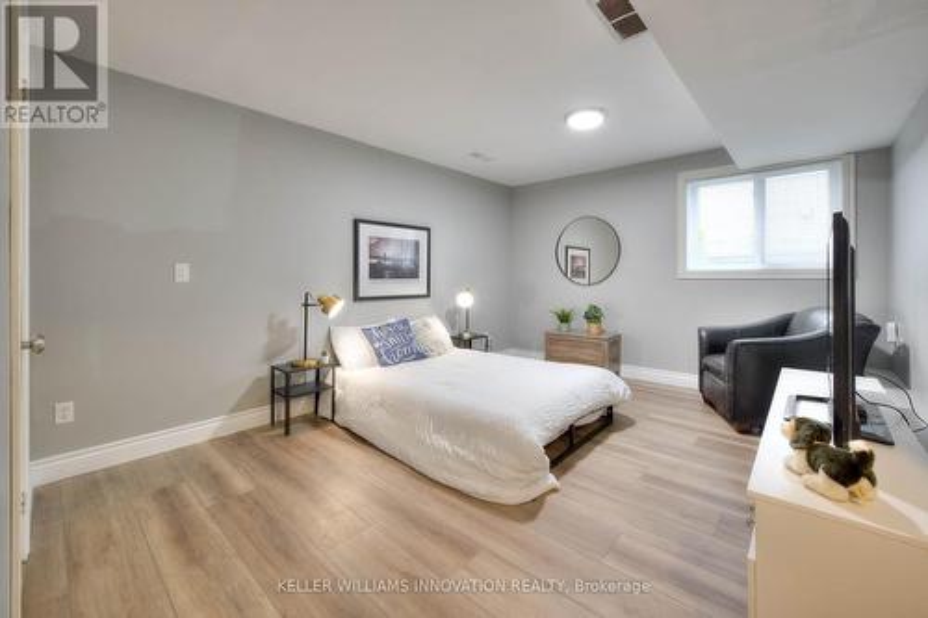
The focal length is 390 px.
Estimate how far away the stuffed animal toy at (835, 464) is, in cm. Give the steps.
Edges: (781, 430), (875, 475)
True size ≈ 27.1 cm
Size in pixels = √((875 − 781)² + (475 − 430)²) = 104 px
Depth = focal length × true size / size in pixels = 390 × 27.1 / 104 = 101.6 cm
